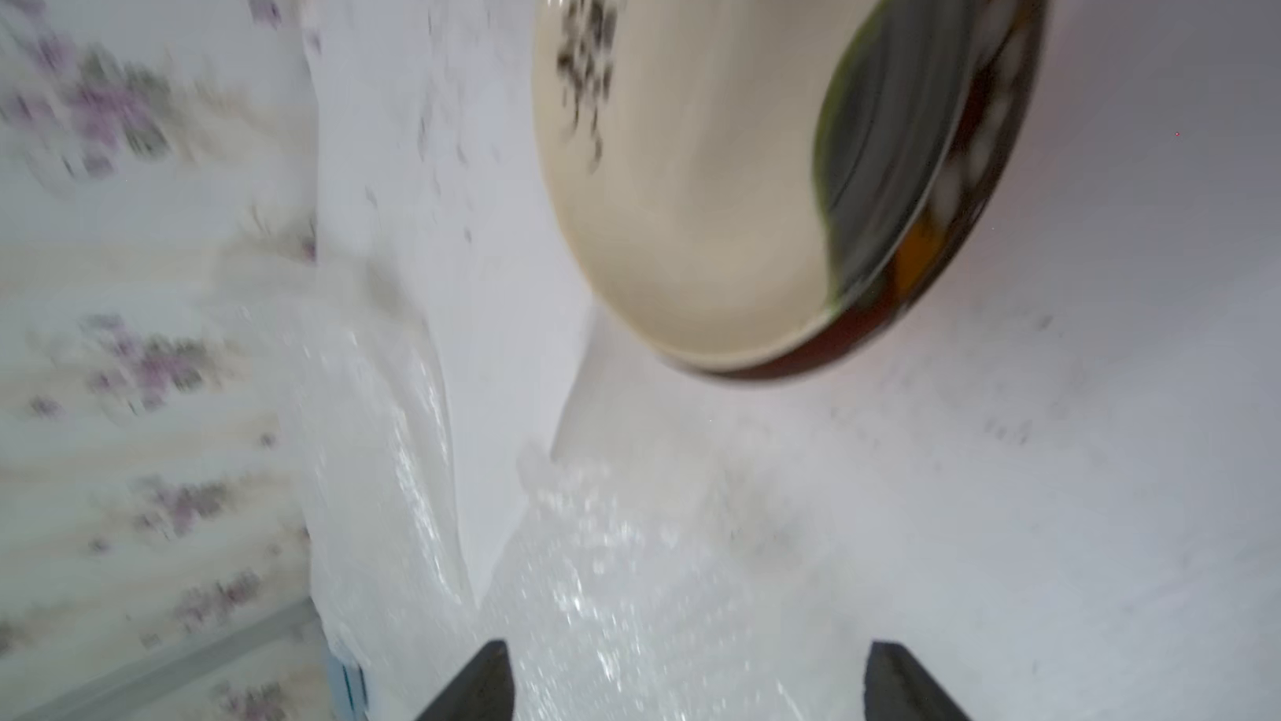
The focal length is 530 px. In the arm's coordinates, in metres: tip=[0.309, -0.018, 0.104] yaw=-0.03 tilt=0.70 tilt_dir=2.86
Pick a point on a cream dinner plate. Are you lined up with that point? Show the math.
Cream dinner plate: at (740, 32)
Where the gripper would land if lowered vertically: (884, 465)
Gap right in the picture ≈ -0.052 m
Gap up in the picture ≈ 0.120 m
Picture right, in the arm's axes = (cos(yaw), sin(yaw)) = (cos(-0.03), sin(-0.03)) = (1.000, -0.030)
Picture up, in the arm's axes = (-sin(yaw), cos(yaw)) = (0.030, 1.000)
Move = gap right · picture right + gap up · picture up = -0.052 · (1.000, -0.030) + 0.120 · (0.030, 1.000) = (-0.048, 0.122) m
New position = tip + move = (0.309, -0.018) + (-0.048, 0.122) = (0.261, 0.104) m
Length of the move = √((-0.048)² + 0.122²) = 0.131 m
Lined up (within 0.02 m)? 0.131 ≥ 0.02, so no
